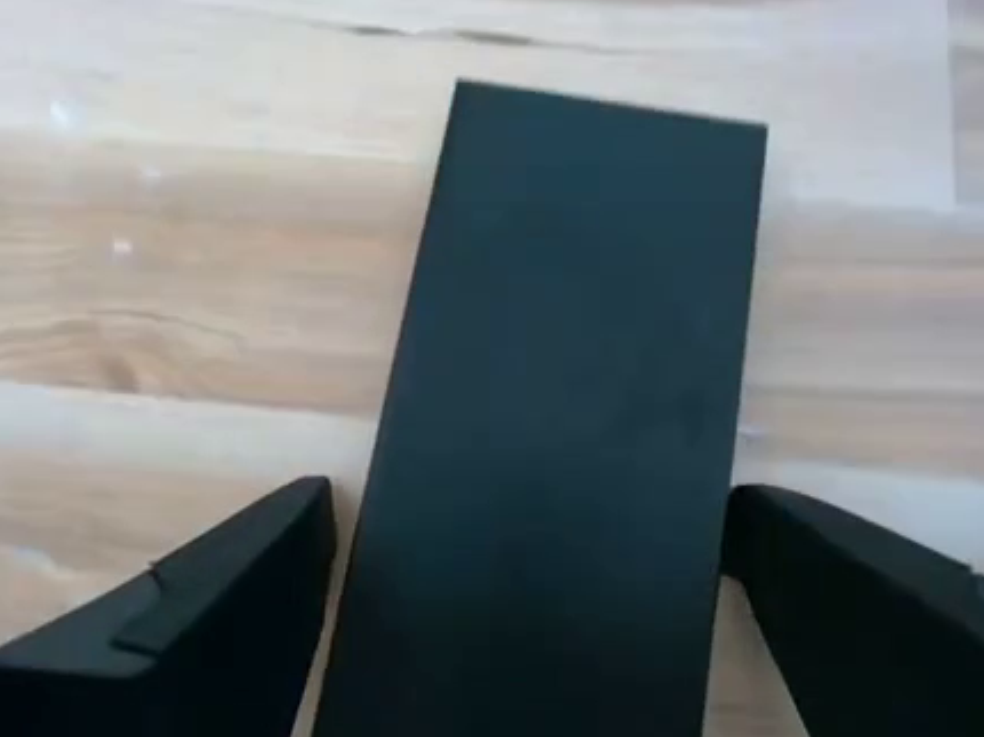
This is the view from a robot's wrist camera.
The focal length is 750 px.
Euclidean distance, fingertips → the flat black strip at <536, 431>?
1.6 cm
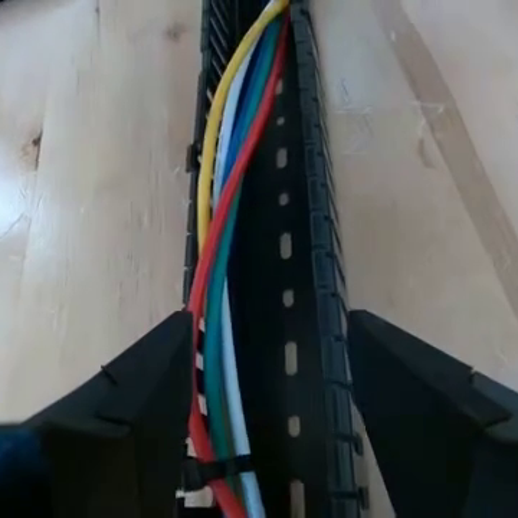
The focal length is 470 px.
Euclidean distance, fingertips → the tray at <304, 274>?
8.2 cm
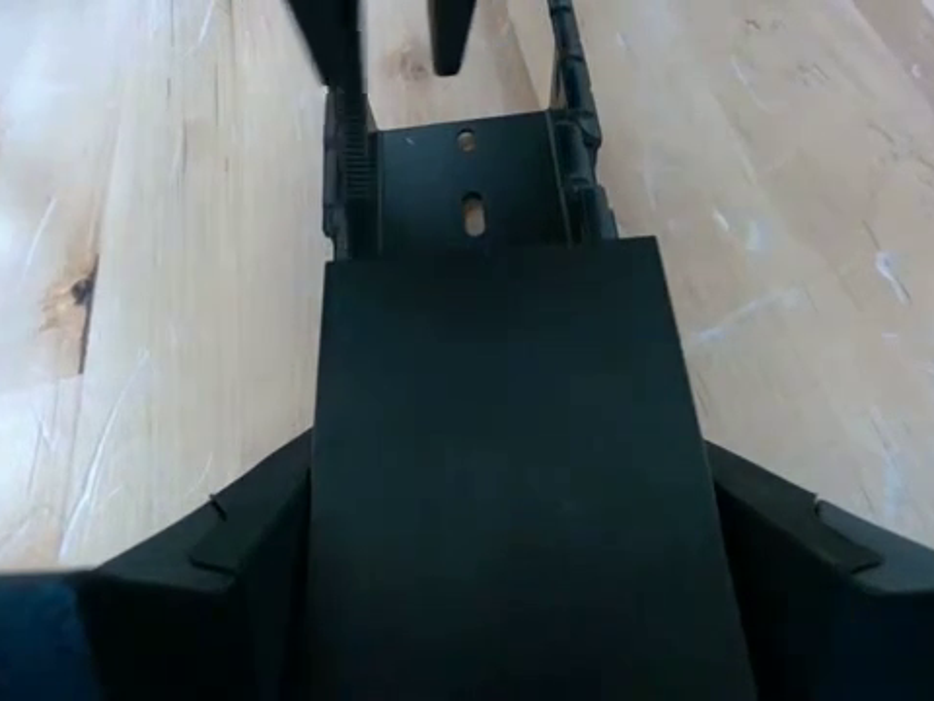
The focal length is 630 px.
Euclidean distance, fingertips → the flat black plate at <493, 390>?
2.9 cm
